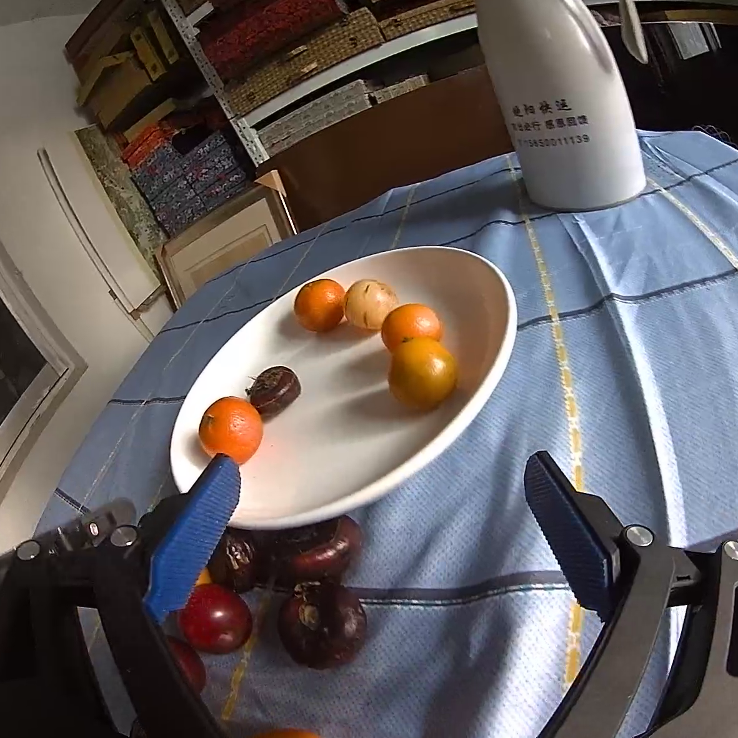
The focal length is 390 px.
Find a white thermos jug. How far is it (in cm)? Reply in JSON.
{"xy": [560, 82], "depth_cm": 25.0}
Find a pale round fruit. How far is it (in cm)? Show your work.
Pixel: (370, 304)
Opposite edges: (352, 325), (383, 283)
Apparent size = sqrt((383 - 352)**2 + (325 - 283)**2) = 52 px
Physical size ~ 4.0 cm
Depth = focal length * physical size / apparent size = 390 * 4.0 / 52 = 30.0 cm
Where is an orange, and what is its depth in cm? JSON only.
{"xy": [232, 428], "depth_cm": 22.4}
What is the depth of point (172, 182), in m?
1.292
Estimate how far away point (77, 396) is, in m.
1.018
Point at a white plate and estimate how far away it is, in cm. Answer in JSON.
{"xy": [360, 448], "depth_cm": 21.0}
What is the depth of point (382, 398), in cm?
23.4
